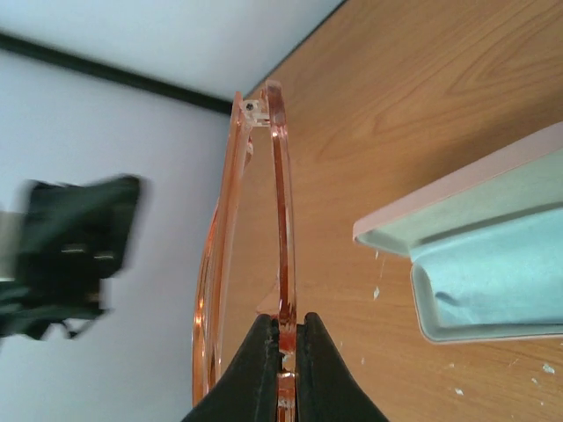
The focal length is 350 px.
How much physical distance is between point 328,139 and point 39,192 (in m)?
0.327

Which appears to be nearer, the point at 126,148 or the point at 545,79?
the point at 545,79

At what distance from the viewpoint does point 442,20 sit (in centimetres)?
31.9

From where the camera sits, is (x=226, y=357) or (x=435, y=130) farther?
(x=226, y=357)

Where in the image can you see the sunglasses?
(283, 211)

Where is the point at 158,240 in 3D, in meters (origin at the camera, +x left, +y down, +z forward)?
(0.256, 0.065, 0.718)

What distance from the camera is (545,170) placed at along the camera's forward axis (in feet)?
0.577

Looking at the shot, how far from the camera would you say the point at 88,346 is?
63.3 cm

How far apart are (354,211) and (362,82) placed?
15.5 centimetres

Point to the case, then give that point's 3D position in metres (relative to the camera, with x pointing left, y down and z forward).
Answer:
[457, 199], at (-0.105, -0.006, 0.203)

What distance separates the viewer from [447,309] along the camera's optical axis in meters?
0.268

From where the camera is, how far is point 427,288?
0.924 ft

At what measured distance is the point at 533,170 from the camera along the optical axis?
0.575 feet

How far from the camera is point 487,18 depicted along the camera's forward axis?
0.279m

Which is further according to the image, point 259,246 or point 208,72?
point 208,72

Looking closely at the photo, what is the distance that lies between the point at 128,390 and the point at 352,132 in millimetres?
631

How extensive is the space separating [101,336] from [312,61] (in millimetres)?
617

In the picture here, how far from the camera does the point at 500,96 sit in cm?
26.1

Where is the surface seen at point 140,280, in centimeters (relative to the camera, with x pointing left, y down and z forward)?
(28.4, 14.2, 69.0)

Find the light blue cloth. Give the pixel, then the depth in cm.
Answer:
(498, 278), 23.4 cm
